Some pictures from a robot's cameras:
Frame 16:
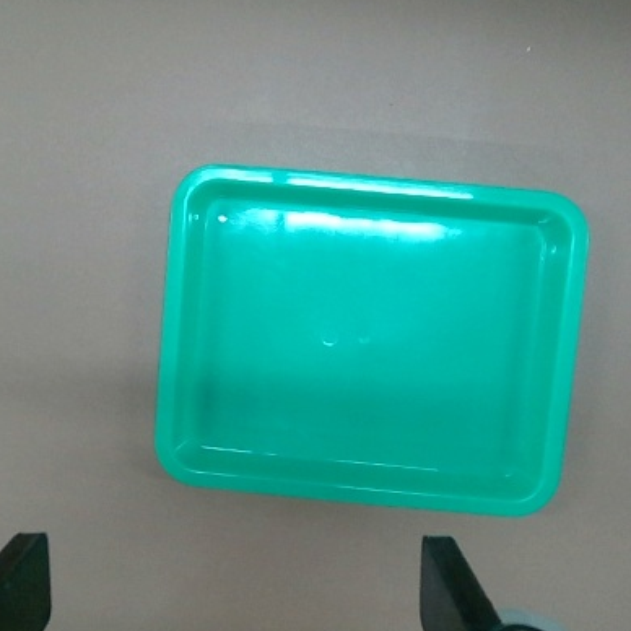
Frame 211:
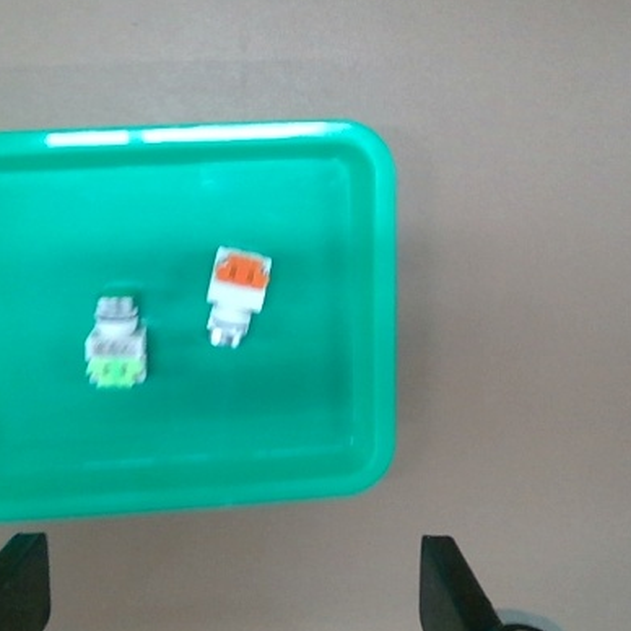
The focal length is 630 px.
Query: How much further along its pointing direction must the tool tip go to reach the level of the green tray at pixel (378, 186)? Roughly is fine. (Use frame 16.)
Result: 0.35 meters
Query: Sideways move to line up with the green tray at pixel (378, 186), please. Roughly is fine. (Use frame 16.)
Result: 0.09 meters right
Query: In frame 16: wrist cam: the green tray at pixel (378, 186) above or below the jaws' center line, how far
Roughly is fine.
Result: 0.13 meters up
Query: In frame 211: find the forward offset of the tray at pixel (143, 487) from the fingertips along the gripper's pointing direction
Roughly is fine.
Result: 0.28 meters
